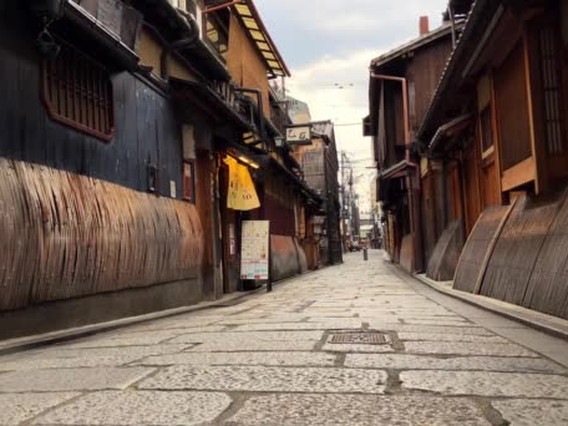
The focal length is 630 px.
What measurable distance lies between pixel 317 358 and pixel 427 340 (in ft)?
5.81

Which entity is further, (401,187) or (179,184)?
(401,187)

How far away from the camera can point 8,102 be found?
26.2ft

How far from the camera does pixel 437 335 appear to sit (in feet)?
24.7

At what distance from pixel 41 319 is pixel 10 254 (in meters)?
1.25

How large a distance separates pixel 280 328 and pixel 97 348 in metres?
2.49

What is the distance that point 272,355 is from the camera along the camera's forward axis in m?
6.07

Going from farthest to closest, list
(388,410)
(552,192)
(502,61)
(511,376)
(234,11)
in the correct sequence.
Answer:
1. (234,11)
2. (502,61)
3. (552,192)
4. (511,376)
5. (388,410)

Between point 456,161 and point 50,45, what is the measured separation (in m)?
13.5

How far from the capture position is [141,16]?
11214 millimetres

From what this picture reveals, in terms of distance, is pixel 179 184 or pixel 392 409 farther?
pixel 179 184

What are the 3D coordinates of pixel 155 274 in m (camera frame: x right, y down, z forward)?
(-2.53, 1.21, 12.17)

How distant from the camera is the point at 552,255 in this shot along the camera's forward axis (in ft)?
27.9

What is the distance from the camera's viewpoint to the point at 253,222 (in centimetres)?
1887

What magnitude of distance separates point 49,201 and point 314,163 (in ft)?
144

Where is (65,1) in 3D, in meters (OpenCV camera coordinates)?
(-2.87, -2.77, 8.10)

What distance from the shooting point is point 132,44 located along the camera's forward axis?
11.0 metres

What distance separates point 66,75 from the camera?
9720mm

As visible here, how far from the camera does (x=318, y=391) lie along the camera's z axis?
14.6ft

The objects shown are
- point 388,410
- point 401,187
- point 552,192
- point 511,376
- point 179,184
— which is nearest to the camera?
point 388,410

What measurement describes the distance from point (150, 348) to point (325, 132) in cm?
5029

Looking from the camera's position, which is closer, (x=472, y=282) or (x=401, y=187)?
(x=472, y=282)

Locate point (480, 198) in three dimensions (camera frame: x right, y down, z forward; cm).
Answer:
(478, -35, 1554)
